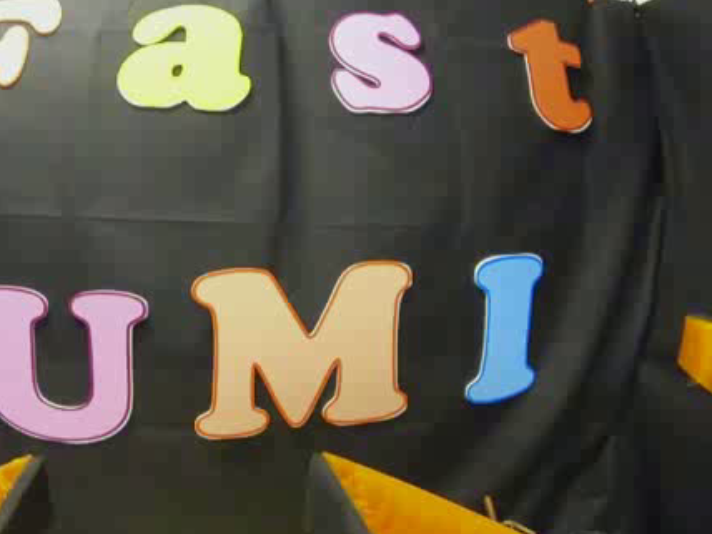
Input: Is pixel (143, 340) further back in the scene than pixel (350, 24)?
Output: no
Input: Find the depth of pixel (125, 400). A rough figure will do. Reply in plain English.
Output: Its depth is about 75 centimetres.
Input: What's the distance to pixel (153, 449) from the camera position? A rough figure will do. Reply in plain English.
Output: Roughly 76 centimetres.
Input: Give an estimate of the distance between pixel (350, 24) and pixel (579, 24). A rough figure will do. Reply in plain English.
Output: Close to 54 centimetres.
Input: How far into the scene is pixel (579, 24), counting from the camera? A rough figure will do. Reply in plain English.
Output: Its depth is about 100 centimetres.
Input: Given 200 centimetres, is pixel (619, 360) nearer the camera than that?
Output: yes
